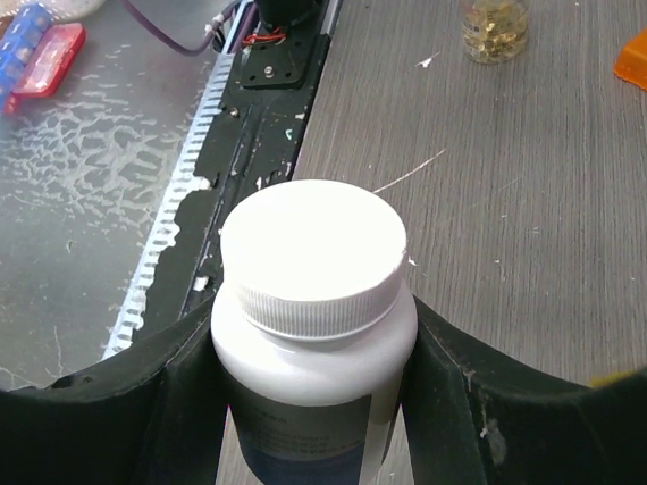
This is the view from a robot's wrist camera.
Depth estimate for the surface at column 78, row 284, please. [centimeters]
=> 41.5
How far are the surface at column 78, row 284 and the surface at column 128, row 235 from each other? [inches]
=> 2.6
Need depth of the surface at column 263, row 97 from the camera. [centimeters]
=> 44.0
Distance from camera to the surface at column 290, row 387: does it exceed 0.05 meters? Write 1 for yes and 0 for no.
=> 1
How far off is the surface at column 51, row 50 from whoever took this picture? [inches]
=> 22.7
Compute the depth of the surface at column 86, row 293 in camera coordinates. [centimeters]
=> 40.7
